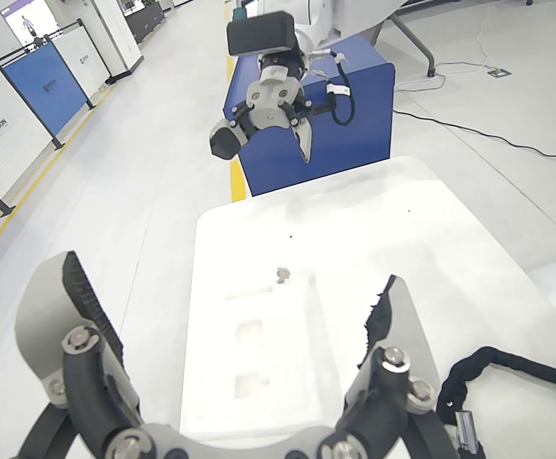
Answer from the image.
Depth to pixel <497, 44>, please. Tell me briefly.
103.9 inches or so.
Between the tray near <207, 385> and the blue cabinet near <359, 139>, which is nearer the lens? Answer in a sentence.
The tray is nearer the lens.
Who's farther from the camera here, pixel <8, 191> or pixel <79, 135>? Answer in a sentence.
Pixel <79, 135> is more distant.
Any idea how far the tray near <207, 385> is from the blue cabinet near <359, 139>? Tell me briefly.
Straight line: 27.1 inches.
How far away does pixel <458, 27> sit from the point where this was shot? Tell me briefly.
About 122.0 inches from the camera.
Which of these is closer to the viewer: pixel <287, 72> or pixel <139, 385>? Answer in a sentence.
That's pixel <287, 72>.
